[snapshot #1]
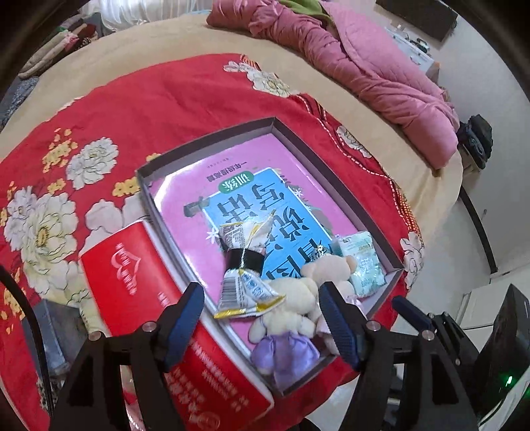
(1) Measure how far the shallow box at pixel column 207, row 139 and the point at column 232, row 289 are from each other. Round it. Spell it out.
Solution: eight inches
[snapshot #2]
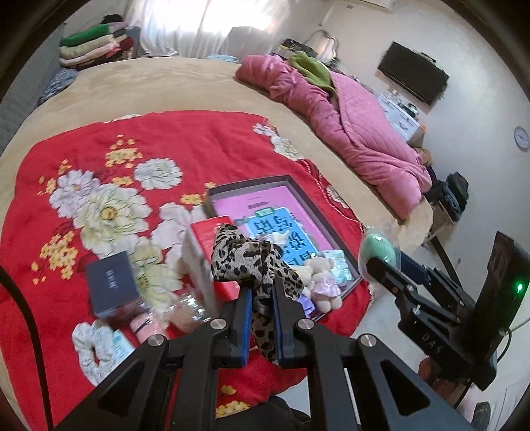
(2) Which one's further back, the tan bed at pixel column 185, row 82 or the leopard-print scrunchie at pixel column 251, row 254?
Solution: the tan bed
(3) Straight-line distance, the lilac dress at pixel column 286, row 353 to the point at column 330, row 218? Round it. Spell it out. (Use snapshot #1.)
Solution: seven inches
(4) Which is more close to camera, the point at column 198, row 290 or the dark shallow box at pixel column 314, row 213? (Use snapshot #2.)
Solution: the point at column 198, row 290
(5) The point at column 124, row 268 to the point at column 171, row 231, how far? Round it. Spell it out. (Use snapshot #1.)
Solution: four inches
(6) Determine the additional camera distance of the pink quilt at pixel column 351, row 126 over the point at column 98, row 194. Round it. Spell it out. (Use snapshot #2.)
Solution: seventeen inches
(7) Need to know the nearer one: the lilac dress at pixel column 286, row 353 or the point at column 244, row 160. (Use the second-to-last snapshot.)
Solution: the lilac dress at pixel column 286, row 353
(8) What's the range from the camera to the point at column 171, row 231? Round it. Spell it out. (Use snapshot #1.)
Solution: nine inches
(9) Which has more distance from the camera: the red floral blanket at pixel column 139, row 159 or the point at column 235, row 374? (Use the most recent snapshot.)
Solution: the red floral blanket at pixel column 139, row 159
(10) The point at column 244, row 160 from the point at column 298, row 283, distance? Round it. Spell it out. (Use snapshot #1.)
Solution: seven inches
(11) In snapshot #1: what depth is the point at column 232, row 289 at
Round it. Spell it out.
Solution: seven inches
